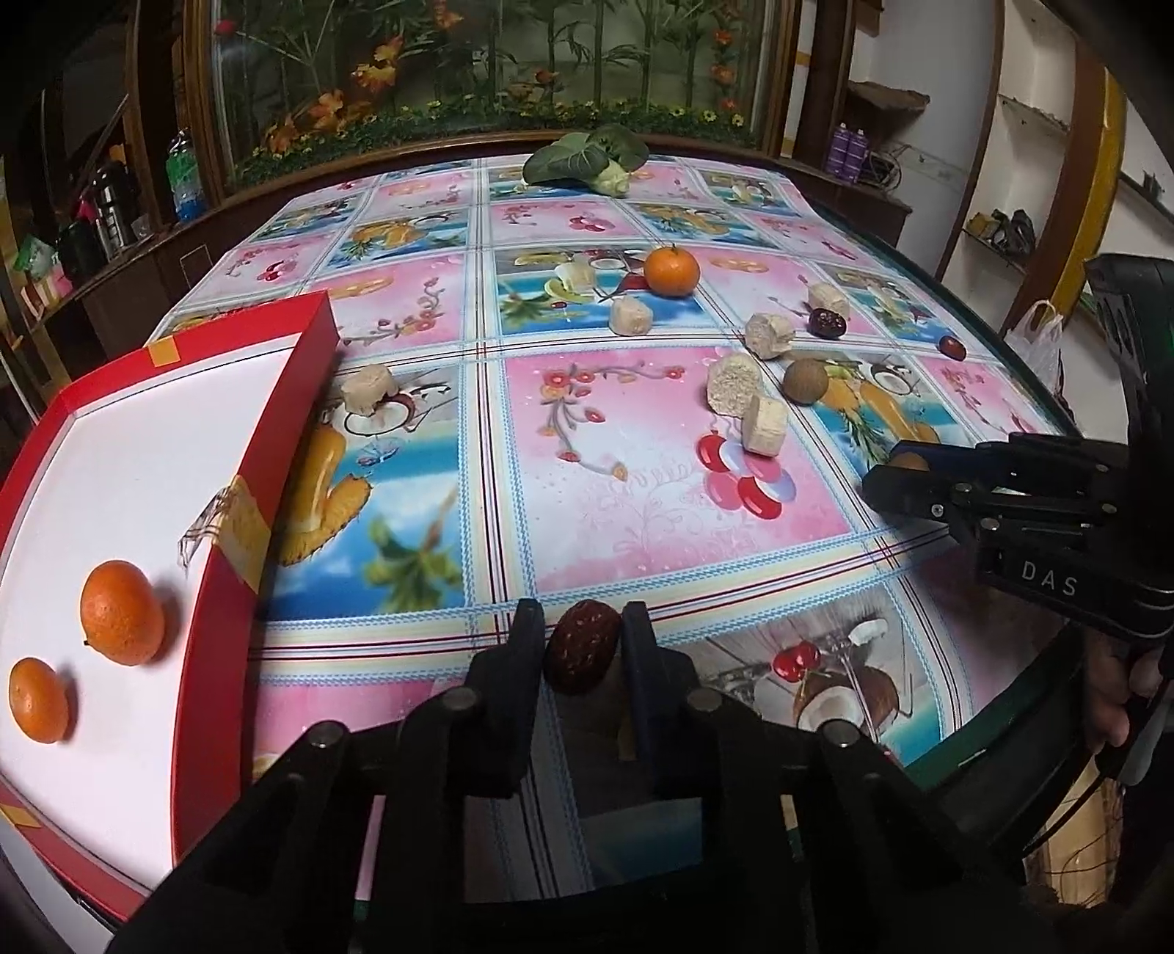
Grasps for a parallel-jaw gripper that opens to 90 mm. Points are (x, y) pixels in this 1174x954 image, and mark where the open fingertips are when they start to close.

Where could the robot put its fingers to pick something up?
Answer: [[589, 319], [670, 329]]

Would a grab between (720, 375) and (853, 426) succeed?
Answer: No

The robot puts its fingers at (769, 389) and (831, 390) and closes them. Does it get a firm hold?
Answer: Yes

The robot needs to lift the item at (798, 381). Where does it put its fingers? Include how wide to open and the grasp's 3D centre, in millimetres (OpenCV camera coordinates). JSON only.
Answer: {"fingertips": [[737, 368], [863, 415]], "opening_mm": 70, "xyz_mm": [108, -52, 200]}

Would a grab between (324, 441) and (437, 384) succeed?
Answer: No

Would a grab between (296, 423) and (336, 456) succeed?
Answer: No

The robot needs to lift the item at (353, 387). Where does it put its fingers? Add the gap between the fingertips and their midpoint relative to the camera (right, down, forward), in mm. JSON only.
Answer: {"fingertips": [[328, 439], [409, 360]], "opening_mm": 60, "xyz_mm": [-96, -45, 187]}

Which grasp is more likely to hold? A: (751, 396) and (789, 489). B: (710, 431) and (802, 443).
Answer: B

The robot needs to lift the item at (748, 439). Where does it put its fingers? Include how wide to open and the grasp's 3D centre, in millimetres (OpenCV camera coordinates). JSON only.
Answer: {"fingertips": [[718, 432], [795, 441]], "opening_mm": 35, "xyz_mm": [72, -25, 176]}

